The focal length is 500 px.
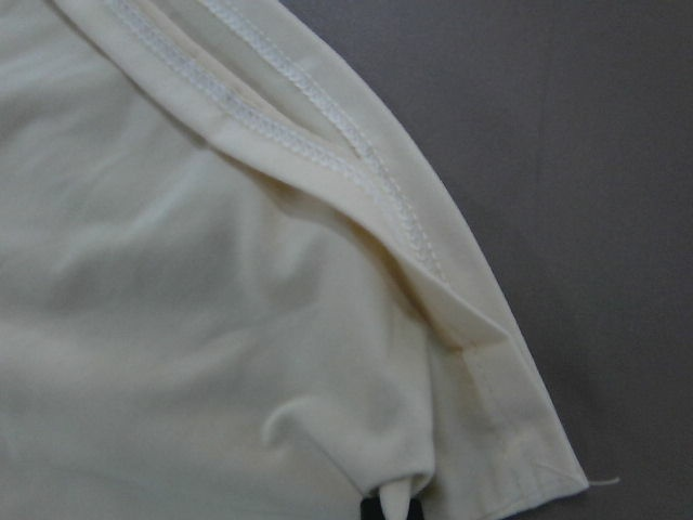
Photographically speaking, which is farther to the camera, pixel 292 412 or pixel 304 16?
pixel 304 16

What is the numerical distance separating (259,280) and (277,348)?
0.074ft

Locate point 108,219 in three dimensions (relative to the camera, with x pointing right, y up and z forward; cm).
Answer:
(-7.9, 1.3, 16.6)

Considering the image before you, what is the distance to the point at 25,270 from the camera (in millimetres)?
164

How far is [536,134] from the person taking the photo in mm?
162

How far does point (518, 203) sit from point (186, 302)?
0.110 m

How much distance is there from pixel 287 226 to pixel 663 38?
0.450ft

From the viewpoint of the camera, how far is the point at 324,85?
0.168 meters

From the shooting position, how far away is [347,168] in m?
0.160

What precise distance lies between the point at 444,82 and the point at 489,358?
0.090m

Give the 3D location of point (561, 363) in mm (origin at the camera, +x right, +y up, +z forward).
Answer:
(65, -32, 153)

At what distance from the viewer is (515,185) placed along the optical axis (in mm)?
160

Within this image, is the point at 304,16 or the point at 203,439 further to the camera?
the point at 304,16

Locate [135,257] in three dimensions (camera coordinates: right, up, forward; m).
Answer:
(-0.069, 0.000, 0.163)

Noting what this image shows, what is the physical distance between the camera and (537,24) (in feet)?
0.546

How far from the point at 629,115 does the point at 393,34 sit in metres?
0.081

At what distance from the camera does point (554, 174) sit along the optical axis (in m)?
0.160

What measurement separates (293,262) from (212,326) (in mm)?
33

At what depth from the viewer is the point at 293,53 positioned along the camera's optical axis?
170 mm

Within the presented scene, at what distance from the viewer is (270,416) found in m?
0.148
